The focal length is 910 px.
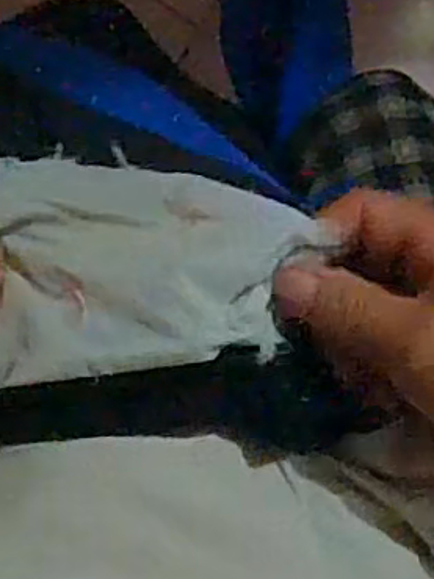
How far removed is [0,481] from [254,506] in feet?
0.307

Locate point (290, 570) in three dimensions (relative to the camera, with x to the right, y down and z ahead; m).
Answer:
(0.027, 0.104, 0.335)

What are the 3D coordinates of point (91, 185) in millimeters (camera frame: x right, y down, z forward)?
(-44, -37, 323)

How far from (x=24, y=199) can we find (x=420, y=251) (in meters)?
0.140

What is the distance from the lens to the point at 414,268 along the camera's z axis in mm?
314

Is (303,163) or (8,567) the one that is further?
(303,163)

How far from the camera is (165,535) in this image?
337mm

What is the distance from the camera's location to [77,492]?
1.103 ft

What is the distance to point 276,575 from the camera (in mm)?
335

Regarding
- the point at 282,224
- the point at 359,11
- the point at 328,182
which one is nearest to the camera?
the point at 282,224

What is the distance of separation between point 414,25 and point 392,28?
2.5 cm

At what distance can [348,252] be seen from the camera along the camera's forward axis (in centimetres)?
31.6

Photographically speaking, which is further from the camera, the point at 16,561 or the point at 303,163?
the point at 303,163

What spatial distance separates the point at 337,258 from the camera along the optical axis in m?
0.316

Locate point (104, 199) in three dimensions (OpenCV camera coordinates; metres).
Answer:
(-0.040, -0.032, 0.321)

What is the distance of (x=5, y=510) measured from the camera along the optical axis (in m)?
0.332

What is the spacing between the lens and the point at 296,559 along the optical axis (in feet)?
1.100

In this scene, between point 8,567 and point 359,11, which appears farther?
point 359,11

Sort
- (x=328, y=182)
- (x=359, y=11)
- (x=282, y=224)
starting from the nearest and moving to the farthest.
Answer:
(x=282, y=224)
(x=328, y=182)
(x=359, y=11)

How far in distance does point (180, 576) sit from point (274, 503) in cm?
4.4

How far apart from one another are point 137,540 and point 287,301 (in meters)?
0.105

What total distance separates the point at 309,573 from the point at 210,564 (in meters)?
0.037

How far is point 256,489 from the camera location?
341mm
